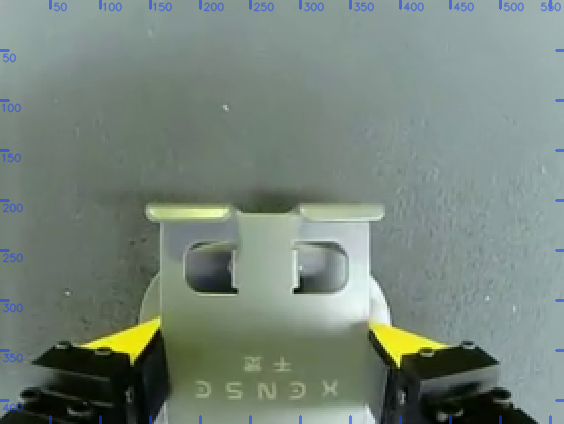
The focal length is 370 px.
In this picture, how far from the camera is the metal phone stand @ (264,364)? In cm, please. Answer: 9.6
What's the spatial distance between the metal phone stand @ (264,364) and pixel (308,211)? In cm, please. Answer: 4.4
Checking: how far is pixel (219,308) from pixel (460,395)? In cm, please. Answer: 6.5
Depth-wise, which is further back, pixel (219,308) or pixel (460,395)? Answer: pixel (219,308)
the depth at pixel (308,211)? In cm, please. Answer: 9.7
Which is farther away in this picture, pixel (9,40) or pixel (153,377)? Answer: pixel (9,40)
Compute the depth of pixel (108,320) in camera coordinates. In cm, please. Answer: 11.1
